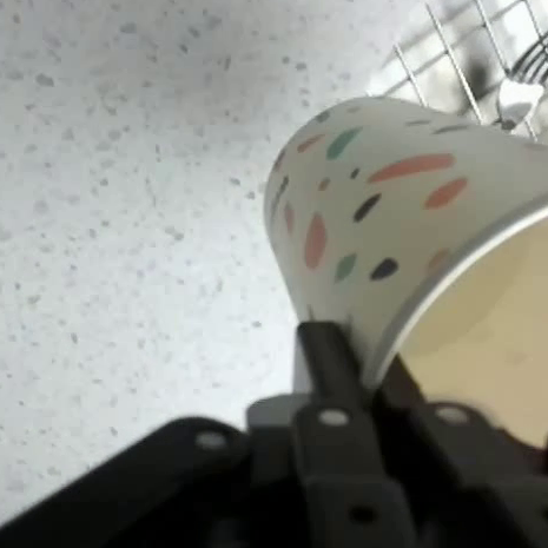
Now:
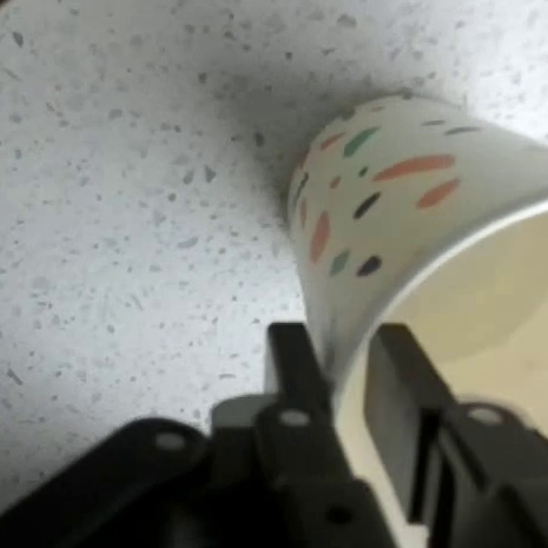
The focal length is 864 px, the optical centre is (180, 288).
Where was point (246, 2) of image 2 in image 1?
out of view
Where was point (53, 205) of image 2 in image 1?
out of view
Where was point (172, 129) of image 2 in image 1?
out of view
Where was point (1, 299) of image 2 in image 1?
out of view
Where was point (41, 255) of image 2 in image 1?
out of view
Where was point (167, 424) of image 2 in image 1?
on the gripper
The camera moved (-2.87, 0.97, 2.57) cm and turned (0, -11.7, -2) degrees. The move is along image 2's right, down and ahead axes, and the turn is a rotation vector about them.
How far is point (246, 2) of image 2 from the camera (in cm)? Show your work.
Same point in image 1: out of view, so can't triangulate
Estimated depth ≈ 22.5 cm
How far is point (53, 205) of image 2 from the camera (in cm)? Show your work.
Same point in image 1: out of view, so can't triangulate
Estimated depth ≈ 24.9 cm
